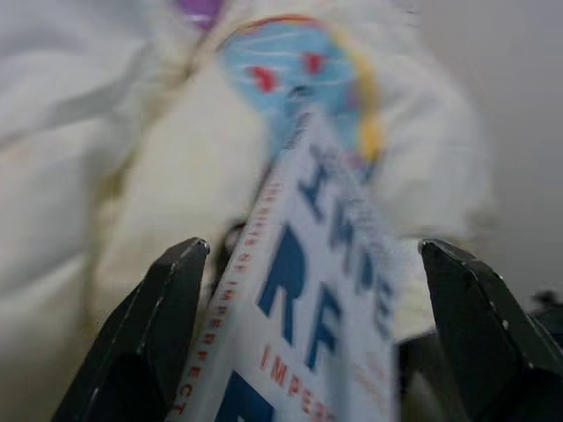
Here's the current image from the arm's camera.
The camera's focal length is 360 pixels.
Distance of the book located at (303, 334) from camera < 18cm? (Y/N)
Y

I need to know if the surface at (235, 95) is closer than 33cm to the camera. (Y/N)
Y

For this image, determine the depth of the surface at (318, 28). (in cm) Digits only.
22.1

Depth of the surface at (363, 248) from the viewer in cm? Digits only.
20.8

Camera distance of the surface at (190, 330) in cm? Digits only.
9.8

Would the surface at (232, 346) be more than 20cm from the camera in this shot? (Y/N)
N

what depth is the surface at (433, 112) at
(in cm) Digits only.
29.5

